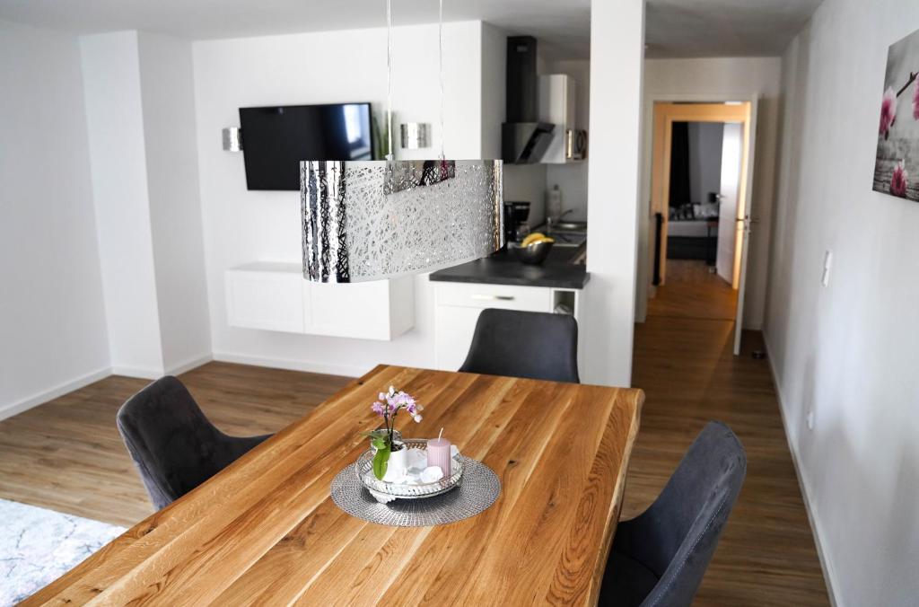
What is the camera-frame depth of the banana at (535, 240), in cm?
446.5
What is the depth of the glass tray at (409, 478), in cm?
193.2
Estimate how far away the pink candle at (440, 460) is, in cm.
200.4
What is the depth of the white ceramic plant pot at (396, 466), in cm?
199.2
